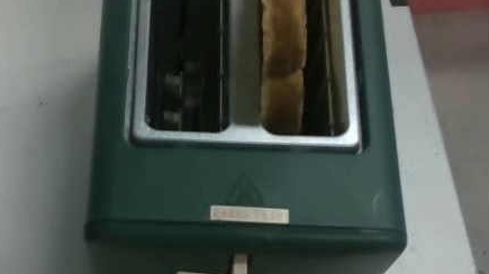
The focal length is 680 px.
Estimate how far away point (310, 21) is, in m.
0.32
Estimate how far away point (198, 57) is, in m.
0.38
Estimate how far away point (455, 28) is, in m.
1.23
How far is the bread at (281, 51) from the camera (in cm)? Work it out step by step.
Real span ≈ 1.6 cm
Endpoints: (264, 51), (306, 52)
Span in pixels = √((306 - 264)² + (52 - 51)²) = 42 px
Distance from the camera = focal length × real span / span in pixels = 680 × 1.6 / 42 = 25.9 cm
